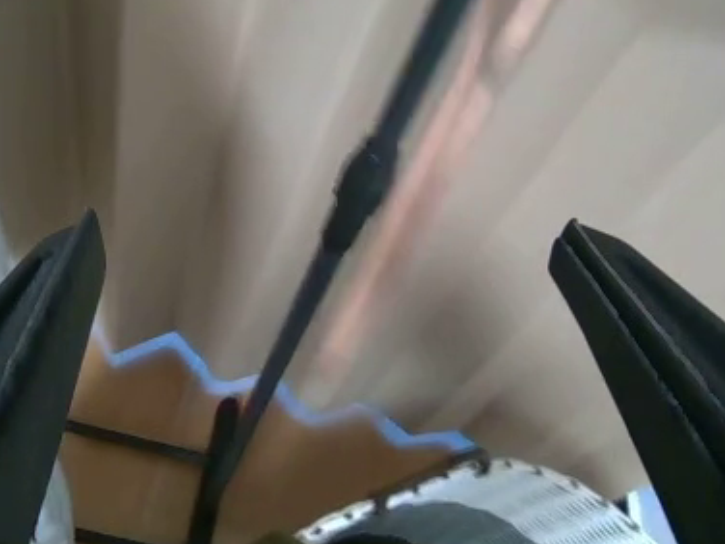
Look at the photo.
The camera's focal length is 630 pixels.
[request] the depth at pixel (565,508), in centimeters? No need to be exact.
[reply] 74 cm or so.
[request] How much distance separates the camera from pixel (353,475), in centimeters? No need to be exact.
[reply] Estimated at 109 cm.
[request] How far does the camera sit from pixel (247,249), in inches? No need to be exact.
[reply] That's 35 in.
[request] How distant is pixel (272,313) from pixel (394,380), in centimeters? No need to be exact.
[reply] Roughly 26 cm.
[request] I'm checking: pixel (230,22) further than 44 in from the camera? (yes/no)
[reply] no
